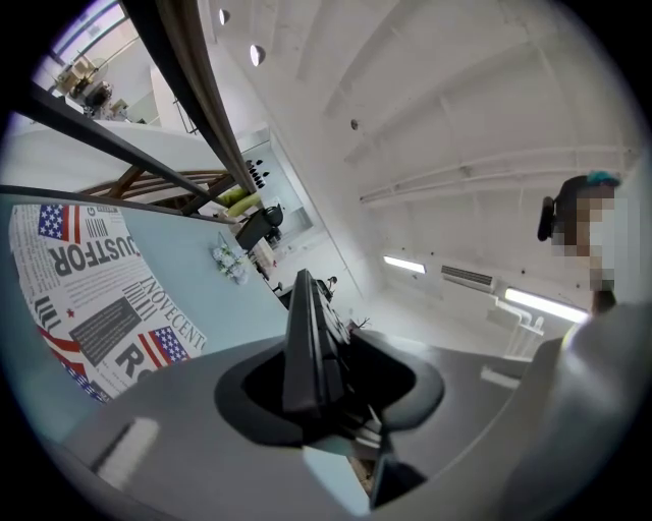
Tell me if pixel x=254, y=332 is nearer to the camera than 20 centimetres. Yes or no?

no

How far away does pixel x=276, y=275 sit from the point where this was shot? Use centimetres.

375.4 centimetres from the camera.

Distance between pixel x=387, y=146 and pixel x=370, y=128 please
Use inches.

About 20.9 inches apart.

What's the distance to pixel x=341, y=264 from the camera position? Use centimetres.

That's 418.7 centimetres.

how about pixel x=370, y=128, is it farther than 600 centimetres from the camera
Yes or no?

no

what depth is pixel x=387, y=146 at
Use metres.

About 2.449 metres.

